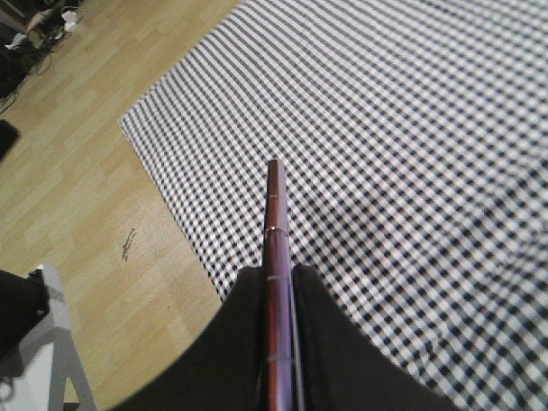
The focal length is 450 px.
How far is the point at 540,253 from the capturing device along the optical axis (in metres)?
0.512

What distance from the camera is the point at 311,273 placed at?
11.1 cm

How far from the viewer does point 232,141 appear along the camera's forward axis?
1015mm

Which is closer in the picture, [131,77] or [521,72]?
[521,72]

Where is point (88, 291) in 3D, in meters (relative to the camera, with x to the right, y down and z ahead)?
(-0.705, 0.328, 1.728)

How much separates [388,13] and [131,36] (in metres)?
2.074

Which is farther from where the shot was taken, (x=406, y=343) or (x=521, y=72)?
(x=521, y=72)

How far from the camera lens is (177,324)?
1.447m

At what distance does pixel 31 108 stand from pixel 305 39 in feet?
7.778

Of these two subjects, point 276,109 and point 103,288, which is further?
point 103,288

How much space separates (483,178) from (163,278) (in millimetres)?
1187

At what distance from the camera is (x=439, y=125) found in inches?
28.56

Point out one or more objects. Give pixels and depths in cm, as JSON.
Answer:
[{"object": "phone", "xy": [274, 230], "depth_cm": 15.2}, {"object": "gingham sheet", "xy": [421, 122], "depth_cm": 74.7}]

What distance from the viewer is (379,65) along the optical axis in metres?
0.855

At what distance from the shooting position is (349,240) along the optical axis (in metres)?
0.719

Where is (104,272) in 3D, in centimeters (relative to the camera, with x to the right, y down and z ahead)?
(-65.3, 25.8, 173.8)

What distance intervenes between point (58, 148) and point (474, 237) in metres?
2.290

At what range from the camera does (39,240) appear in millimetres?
2059
